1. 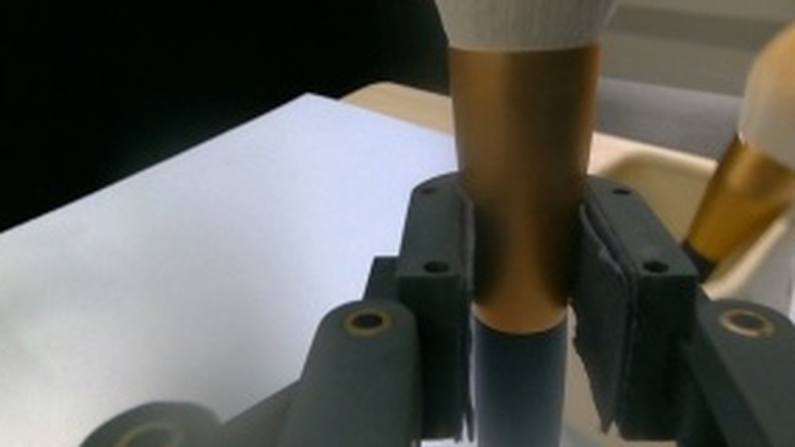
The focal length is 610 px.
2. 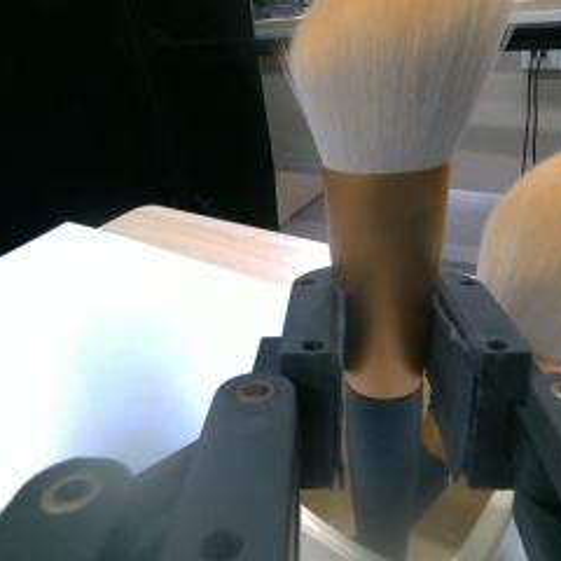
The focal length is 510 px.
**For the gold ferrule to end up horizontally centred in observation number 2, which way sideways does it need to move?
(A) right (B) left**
(B)

